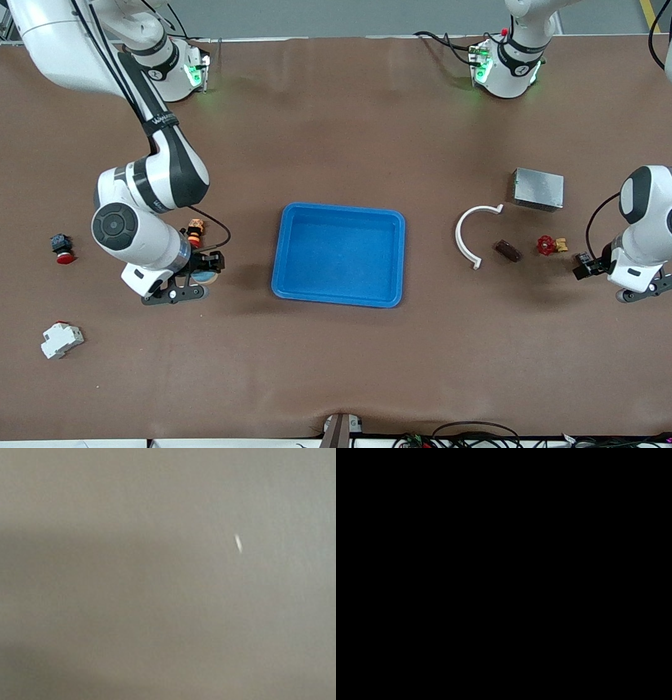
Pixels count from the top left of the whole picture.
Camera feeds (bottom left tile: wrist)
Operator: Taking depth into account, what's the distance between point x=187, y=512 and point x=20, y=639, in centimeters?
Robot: 11.4 cm
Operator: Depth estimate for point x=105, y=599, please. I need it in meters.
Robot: 0.269 m
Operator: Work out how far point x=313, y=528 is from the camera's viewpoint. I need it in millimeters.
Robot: 267 mm
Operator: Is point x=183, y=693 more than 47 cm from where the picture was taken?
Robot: No
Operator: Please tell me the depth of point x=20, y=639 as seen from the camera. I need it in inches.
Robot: 10.7 in
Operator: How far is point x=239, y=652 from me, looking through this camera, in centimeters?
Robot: 27.2 cm
